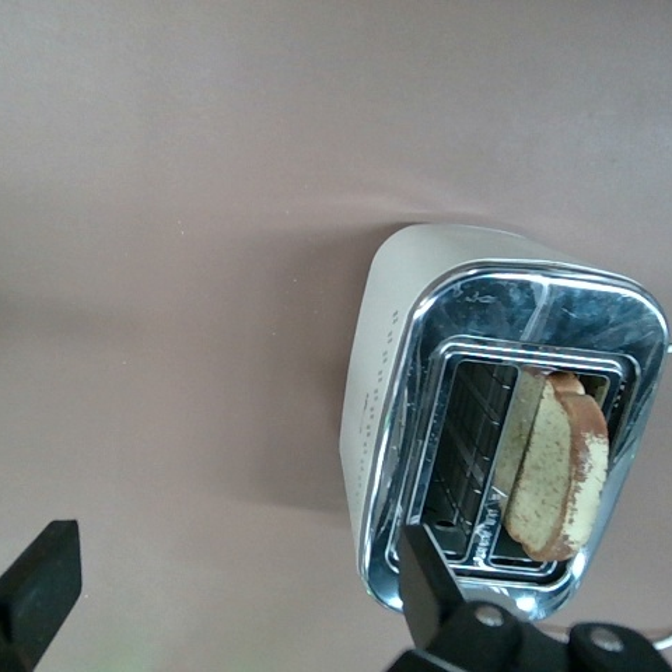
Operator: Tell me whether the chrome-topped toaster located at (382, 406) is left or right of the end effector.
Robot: Right
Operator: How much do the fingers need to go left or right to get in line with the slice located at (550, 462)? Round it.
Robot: 6 in to the right
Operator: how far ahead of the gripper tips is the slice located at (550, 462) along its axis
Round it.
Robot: 5 in
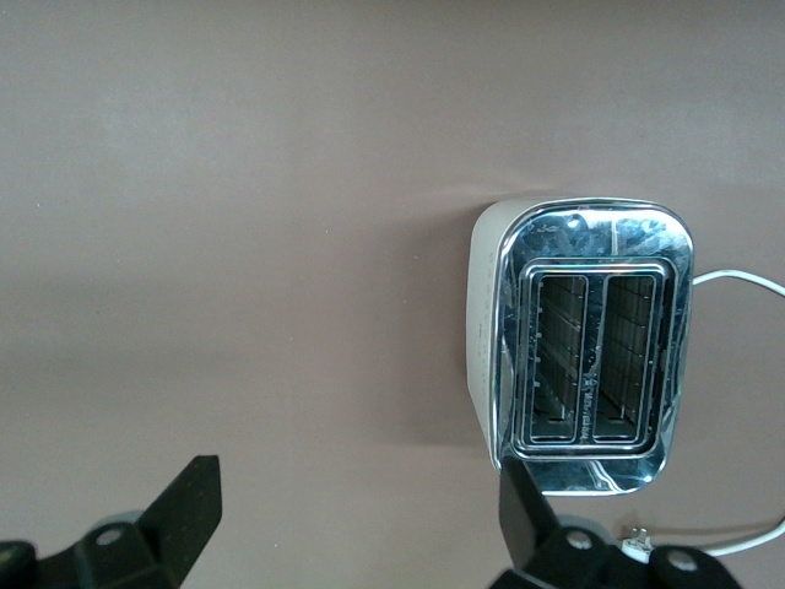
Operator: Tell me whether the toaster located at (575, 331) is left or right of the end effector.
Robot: Right
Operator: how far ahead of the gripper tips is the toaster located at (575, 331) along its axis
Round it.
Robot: 9 in
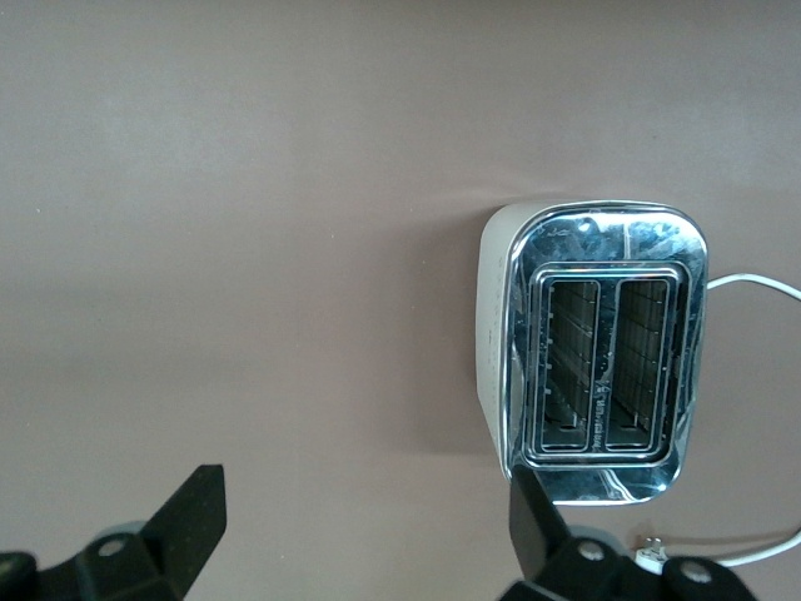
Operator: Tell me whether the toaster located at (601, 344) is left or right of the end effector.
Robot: Right
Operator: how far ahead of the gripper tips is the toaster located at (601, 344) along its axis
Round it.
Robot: 8 in
